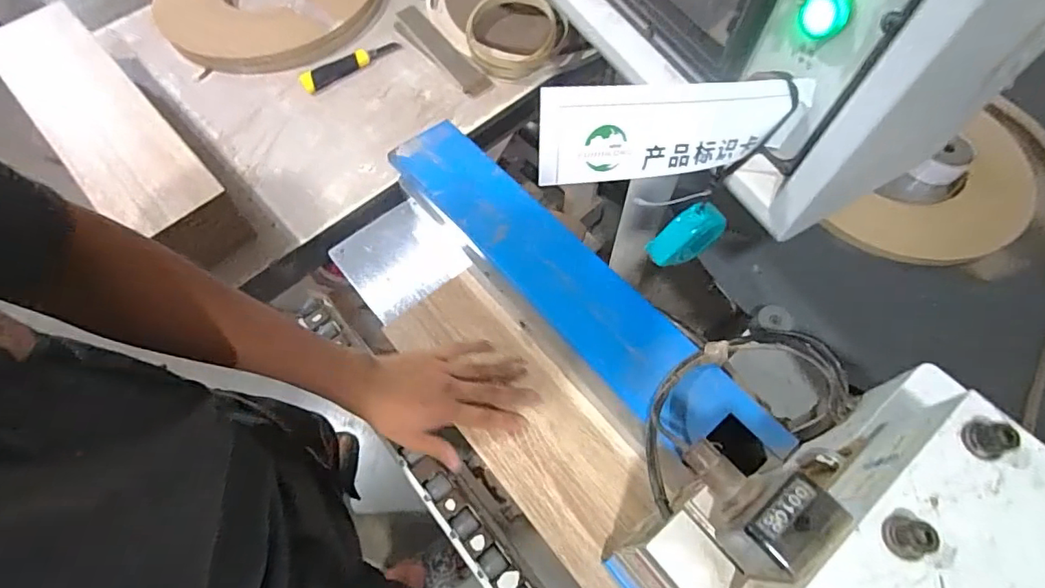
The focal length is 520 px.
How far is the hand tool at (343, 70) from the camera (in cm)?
92.4
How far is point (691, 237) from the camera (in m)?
0.502
